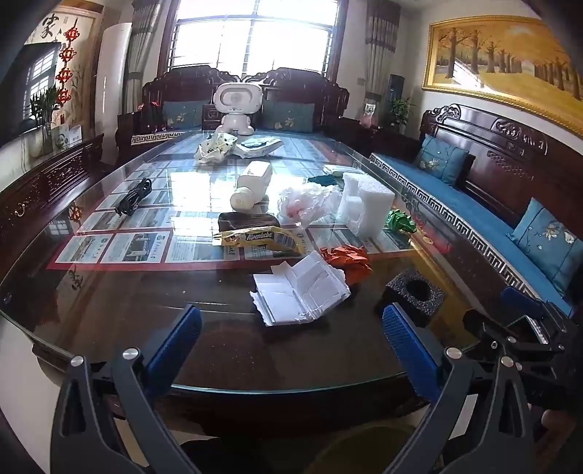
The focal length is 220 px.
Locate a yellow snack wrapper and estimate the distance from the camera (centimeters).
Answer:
(261, 239), 26.7 centimeters

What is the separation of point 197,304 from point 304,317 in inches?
4.27

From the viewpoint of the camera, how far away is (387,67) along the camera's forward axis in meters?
1.763

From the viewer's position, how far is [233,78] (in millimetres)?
1746

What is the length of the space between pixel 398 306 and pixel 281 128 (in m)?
2.183

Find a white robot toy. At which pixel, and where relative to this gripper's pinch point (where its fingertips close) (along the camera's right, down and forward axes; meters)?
(236, 109), offset (-0.293, -0.728, 0.859)

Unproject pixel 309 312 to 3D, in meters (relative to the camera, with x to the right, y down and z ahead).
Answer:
(0.015, 0.065, 0.204)

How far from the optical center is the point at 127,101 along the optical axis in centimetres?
154.5

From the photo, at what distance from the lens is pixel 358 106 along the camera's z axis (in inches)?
82.91

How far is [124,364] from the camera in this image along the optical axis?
0.173 feet

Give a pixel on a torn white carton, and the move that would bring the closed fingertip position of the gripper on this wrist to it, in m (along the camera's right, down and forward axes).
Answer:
(301,288), offset (0.009, 0.011, 0.096)

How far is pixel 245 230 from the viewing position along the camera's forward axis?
264 millimetres

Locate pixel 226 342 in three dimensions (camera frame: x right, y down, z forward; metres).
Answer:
(-0.059, 0.088, 0.181)

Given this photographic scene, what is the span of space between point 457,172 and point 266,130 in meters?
1.636

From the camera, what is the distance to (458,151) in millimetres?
1210

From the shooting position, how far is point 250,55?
1763 millimetres

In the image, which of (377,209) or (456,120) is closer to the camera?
(377,209)

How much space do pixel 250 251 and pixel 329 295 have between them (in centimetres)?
13.0

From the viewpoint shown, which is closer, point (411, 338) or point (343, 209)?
point (411, 338)

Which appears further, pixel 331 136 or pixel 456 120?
pixel 331 136
